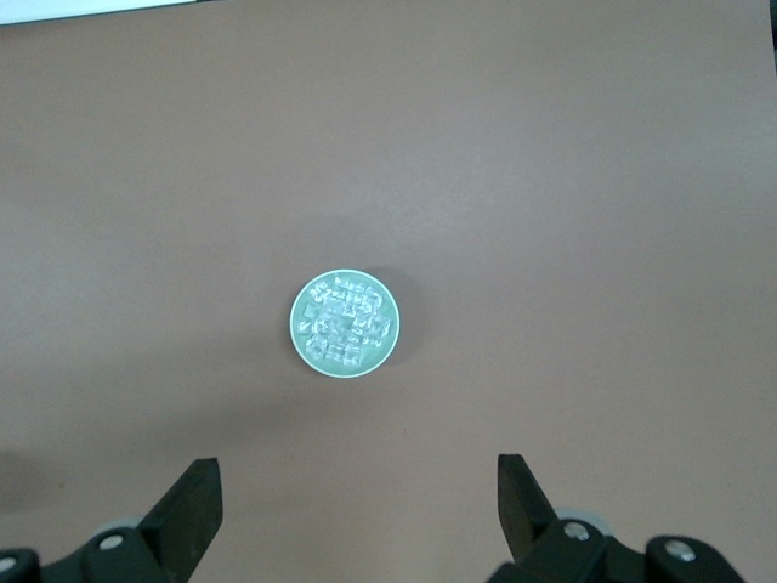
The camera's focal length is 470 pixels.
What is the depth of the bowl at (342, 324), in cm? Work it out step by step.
True size ≈ 13.5 cm
Edges: (289, 324), (398, 324)
Size in the image = 398 − 289 = 109 px
Depth = focal length × true size / size in the image = 470 × 13.5 / 109 = 58.2 cm
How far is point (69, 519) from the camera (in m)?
0.63
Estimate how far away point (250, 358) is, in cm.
62.8
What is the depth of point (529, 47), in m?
0.62
